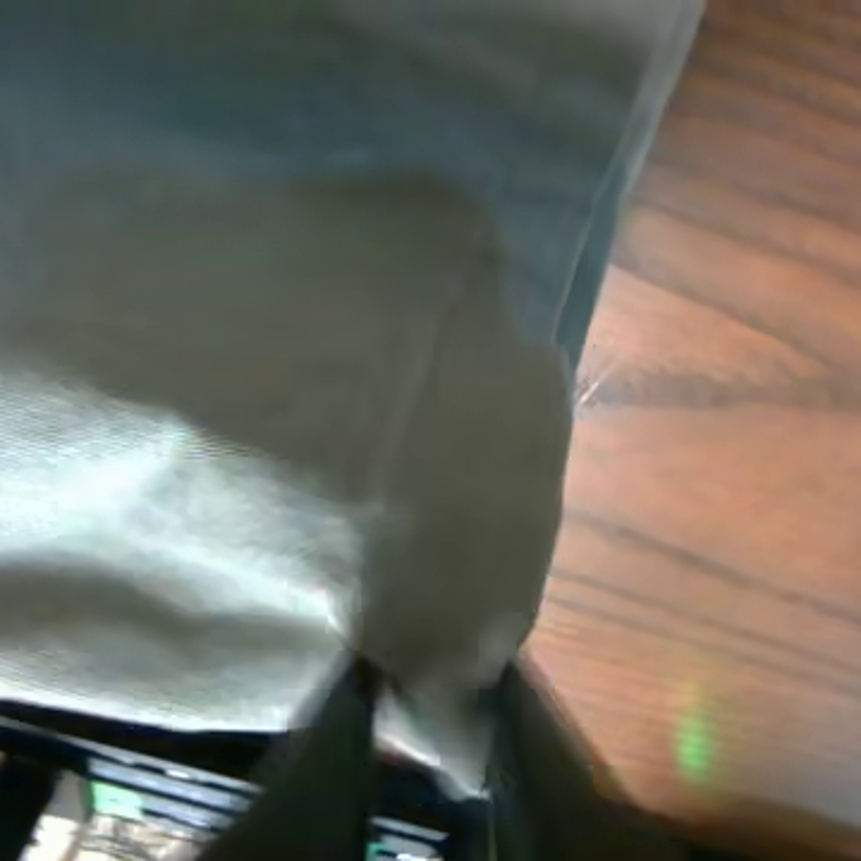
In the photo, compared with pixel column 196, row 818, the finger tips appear higher.
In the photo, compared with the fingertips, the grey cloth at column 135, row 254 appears higher.
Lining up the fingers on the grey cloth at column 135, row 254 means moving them 5.5 cm left and 4.1 cm up.
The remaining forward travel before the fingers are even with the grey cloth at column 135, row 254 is 6.9 cm.
